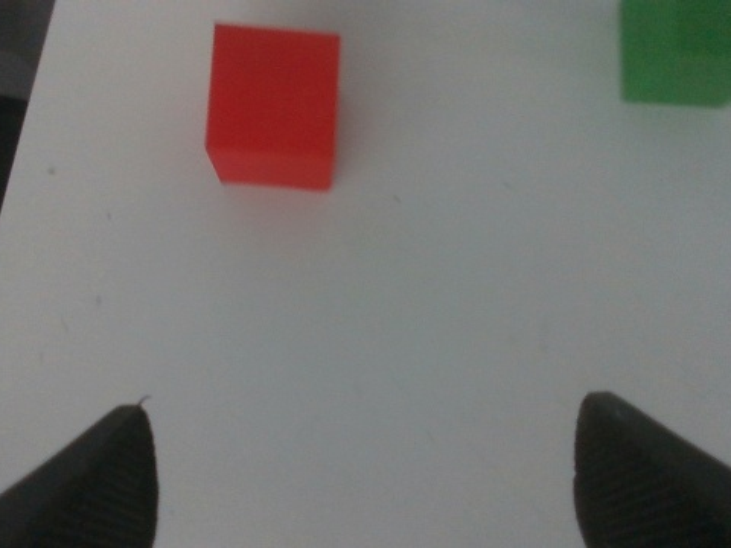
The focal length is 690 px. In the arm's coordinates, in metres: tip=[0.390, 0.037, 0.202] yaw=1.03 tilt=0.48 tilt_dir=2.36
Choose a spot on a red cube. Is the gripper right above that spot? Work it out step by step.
Red cube: pixel (276, 104)
Going straight down, the gripper lands at: (303, 387)
Error right in the image ≈ -0.011 m
Error up in the image ≈ 0.115 m
Image right, in the arm's axes = (cos(yaw), sin(yaw)) = (cos(1.03), sin(1.03)) = (0.515, 0.857)
Image up, in the arm's axes = (-sin(yaw), cos(yaw)) = (-0.857, 0.515)
Move = error right * image right + error up * image up = -0.011 * (0.515, 0.857) + 0.115 * (-0.857, 0.515) = (-0.104, 0.050) m
Goal = tip + move = (0.390, 0.037) + (-0.104, 0.050) = (0.286, 0.087) m
Distance to move = sqrt((-0.104)^2 + 0.050^2) = 0.115 m
Lined up (within 0.02 m)? 0.115 >= 0.02, so no
